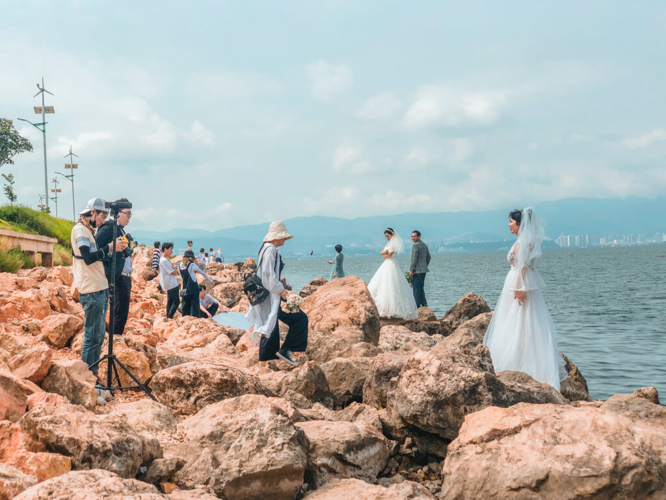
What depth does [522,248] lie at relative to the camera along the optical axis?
7781 millimetres

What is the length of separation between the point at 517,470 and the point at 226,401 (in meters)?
2.40

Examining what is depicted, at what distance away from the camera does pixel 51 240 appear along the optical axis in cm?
1861

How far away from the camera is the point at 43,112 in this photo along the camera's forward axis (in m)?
31.9

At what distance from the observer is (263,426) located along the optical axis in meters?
4.30

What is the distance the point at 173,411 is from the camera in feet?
18.4

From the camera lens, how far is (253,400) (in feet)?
15.6

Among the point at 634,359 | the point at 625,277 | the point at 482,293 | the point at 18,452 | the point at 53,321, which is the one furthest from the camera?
the point at 625,277

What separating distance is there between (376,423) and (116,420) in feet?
8.63

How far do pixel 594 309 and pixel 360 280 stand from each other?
16409 mm

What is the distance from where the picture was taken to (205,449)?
13.5 ft

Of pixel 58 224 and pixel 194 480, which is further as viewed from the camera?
pixel 58 224

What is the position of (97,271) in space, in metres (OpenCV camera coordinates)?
(-2.68, 0.25, 6.39)

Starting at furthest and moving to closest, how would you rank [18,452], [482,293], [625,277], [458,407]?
1. [625,277]
2. [482,293]
3. [458,407]
4. [18,452]

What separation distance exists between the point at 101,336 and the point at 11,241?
11.8 m

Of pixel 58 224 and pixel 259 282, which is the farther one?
pixel 58 224

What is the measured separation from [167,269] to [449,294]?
985 inches

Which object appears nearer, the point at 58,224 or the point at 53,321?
the point at 53,321

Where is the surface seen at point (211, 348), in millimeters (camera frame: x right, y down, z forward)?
(-1950, 1584, 9023)

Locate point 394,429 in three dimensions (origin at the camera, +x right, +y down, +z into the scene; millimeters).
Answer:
(609, 1776, 5562)

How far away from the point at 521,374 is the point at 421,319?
773cm

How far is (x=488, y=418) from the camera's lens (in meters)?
4.48

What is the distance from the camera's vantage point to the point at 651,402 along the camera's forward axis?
18.2 feet
